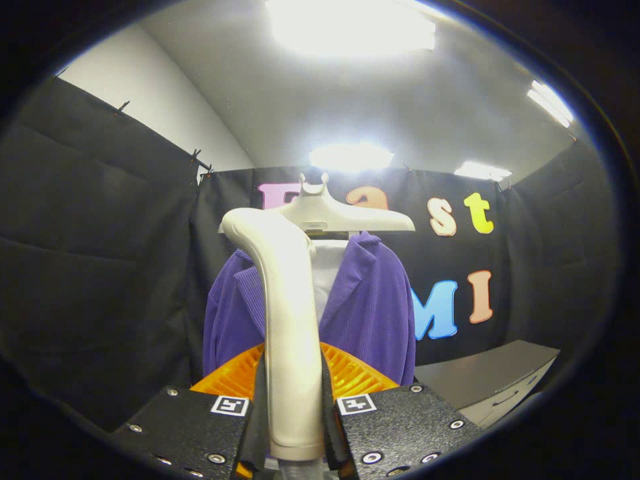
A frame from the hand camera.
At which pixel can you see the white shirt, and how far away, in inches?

329,273, 14 in

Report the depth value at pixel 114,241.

19 in.

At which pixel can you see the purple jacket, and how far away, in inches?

372,313, 12 in

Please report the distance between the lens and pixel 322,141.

103 in.

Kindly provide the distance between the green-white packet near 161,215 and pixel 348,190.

Not in this picture.

